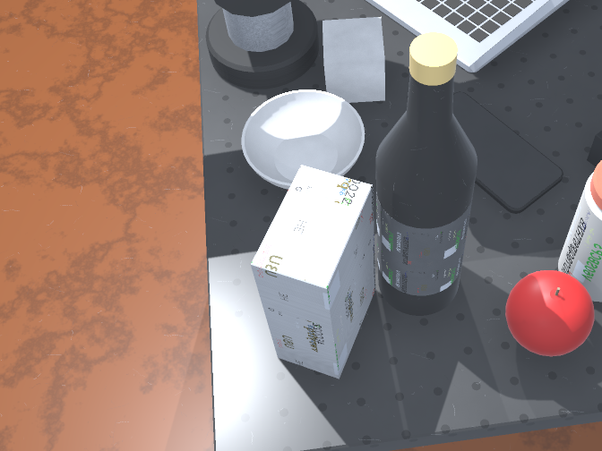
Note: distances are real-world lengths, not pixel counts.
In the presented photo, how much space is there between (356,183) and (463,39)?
0.367 metres

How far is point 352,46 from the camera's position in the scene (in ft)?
2.739

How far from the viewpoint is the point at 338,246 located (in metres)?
0.580

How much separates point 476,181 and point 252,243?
0.233 m

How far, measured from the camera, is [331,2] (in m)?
0.965

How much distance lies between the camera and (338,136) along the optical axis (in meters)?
0.841

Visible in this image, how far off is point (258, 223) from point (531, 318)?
28.7 centimetres

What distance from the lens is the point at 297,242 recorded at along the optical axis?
585 millimetres

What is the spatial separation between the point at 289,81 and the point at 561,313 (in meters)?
0.408

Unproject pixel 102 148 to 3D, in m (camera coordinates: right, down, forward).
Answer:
(-0.419, -0.164, 1.713)

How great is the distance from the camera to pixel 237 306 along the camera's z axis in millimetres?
753

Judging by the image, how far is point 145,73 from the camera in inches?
71.65

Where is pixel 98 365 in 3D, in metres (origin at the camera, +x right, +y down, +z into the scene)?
(-0.359, 0.249, 1.441)

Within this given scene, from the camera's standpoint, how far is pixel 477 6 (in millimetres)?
921

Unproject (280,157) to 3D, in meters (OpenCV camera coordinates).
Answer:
(-0.021, -0.072, 0.839)

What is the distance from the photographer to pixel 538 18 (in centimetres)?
74.2

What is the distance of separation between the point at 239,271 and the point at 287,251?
200 mm
